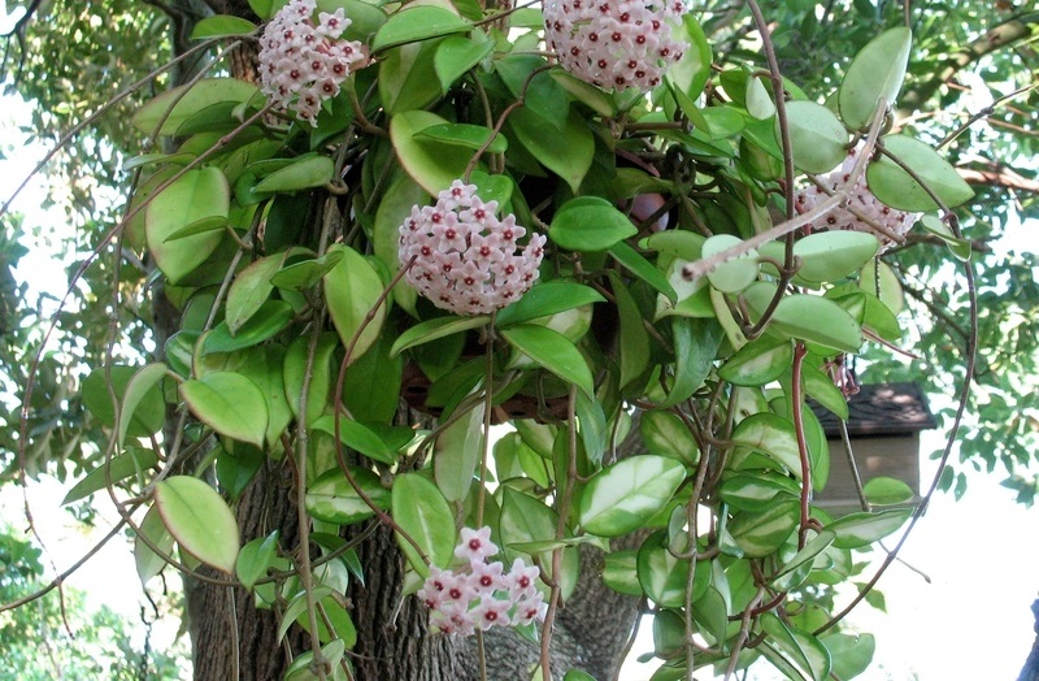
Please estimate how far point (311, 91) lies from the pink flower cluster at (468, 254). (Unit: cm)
The pink flower cluster at (468, 254) lies at a distance from point (311, 91) of about 16.9 cm.
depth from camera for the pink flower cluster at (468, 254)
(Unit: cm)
The range from the camera to the pink flower cluster at (468, 254) is 88.6 cm.
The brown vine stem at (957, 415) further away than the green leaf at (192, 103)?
No
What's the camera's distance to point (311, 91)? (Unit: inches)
Looking through the camera, point (311, 91) is about 38.9 in away.
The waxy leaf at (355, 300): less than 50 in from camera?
Yes
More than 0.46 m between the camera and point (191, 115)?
Yes
